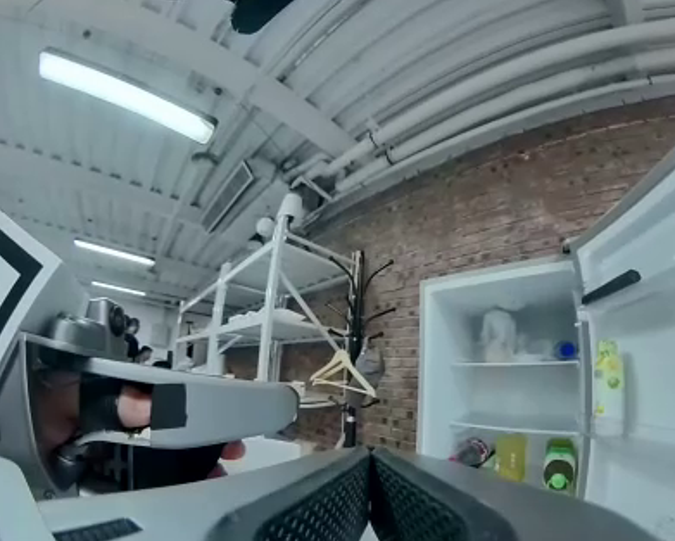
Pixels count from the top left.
Which is closer to where the photo was taken from, pixel 494,448 or pixel 520,396?
Answer: pixel 494,448
distance from camera to pixel 394,441 (inches)? No need to be exact. Write numbers in words.
Answer: forty-nine inches
What is the distance between the camera and pixel 584,192 (inches)? No need to be exact. Write numbers in words.
Answer: thirty-six inches
What's the camera depth reading for pixel 259,510 (inches)? No need to be exact. Write numbers in words.
Answer: two inches
Depth reading at pixel 353,185 (inches)? No need to be exact. Write numbers in words.
Answer: seventy-two inches
Could you estimate how far pixel 542,301 is from the camera (inches)? No need to be exact. Write numbers in words.
Answer: twenty-seven inches
